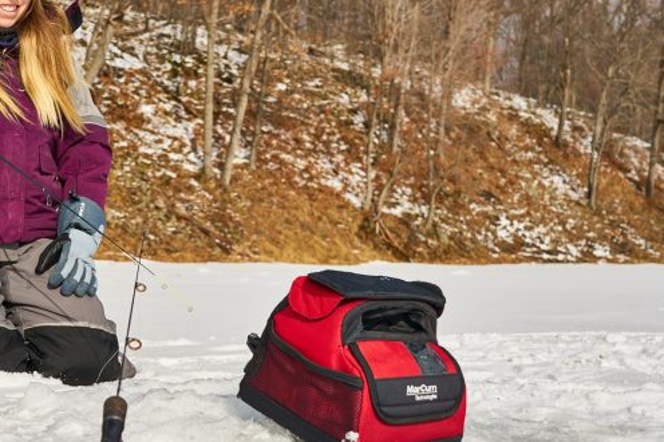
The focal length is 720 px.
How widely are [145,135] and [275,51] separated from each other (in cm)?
819

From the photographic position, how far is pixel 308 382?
2265 mm

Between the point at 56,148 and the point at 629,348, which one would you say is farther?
the point at 629,348

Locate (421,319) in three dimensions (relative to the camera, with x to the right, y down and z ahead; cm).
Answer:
(29, 33, 249)

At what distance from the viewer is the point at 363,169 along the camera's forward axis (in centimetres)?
2016

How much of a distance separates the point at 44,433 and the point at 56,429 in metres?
0.04

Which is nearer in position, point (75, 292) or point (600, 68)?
point (75, 292)

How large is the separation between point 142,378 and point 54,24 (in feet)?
5.70

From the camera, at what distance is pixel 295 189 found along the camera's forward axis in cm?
1738

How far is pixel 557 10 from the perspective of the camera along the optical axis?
33.9 metres

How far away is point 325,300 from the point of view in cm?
234

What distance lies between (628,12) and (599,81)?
2753 mm

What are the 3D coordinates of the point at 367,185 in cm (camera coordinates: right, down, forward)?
(86, -90, 1862)

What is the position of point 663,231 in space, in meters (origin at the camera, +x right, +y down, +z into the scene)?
(11.53, 0.34, 27.40)

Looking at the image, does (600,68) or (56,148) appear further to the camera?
(600,68)

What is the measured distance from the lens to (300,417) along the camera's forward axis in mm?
2271

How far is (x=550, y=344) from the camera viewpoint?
4.96 meters

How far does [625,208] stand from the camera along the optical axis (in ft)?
89.9

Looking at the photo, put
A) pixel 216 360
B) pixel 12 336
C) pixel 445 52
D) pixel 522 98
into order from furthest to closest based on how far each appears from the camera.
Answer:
pixel 522 98, pixel 445 52, pixel 216 360, pixel 12 336

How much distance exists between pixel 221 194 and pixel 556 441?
13.4 m

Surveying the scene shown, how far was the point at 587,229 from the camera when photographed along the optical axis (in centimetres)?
2472

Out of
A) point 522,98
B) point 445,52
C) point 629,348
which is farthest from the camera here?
point 522,98

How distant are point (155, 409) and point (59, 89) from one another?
1.73 meters
